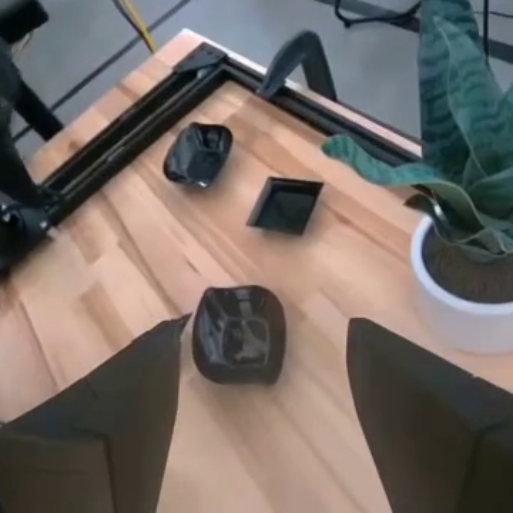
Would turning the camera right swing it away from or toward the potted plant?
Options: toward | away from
toward
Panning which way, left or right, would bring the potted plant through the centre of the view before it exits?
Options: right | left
right
